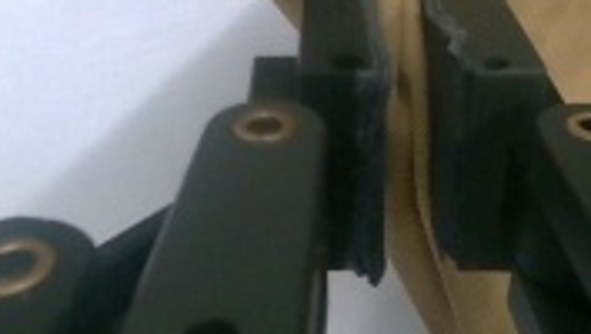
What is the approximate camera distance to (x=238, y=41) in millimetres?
219

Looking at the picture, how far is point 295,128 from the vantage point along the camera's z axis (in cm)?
7.7

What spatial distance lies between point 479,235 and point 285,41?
0.14 metres

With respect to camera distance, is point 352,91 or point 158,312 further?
point 352,91

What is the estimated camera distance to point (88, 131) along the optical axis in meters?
0.21

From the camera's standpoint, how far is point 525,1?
0.14m

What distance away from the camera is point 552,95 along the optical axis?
0.263ft

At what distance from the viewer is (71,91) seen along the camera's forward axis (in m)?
0.21

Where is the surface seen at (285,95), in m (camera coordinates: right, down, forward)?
(-0.001, -0.009, 0.090)

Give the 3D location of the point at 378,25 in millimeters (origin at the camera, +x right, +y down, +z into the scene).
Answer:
(11, -18, 92)

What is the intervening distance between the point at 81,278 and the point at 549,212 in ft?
0.14

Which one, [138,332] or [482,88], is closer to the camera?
[138,332]

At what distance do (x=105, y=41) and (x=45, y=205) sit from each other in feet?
0.17

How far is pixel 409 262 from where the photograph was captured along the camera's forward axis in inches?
4.16

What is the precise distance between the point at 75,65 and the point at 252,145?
15.4 cm

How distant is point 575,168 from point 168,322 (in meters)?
0.04

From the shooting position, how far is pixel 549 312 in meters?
0.08

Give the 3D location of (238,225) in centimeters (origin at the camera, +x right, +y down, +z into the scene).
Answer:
(-0.5, 0.5, 6.4)

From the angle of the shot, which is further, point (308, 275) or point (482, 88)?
point (482, 88)

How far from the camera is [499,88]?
0.08 metres

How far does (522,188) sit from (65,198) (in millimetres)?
144
